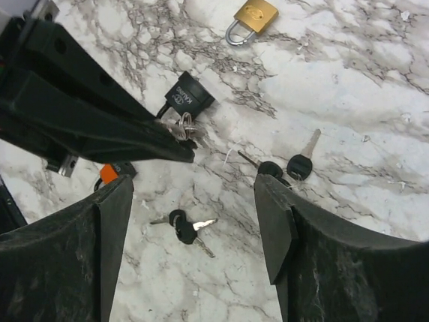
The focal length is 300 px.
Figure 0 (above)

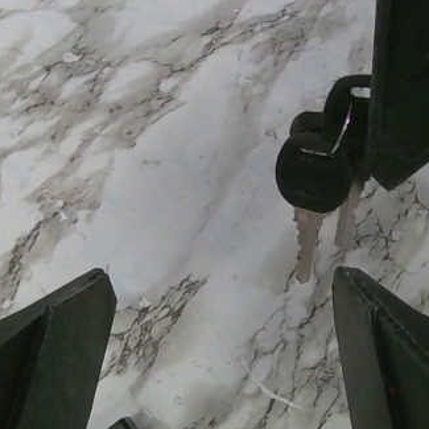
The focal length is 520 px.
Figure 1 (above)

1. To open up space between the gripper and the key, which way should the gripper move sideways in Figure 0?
left
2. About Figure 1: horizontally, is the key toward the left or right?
right
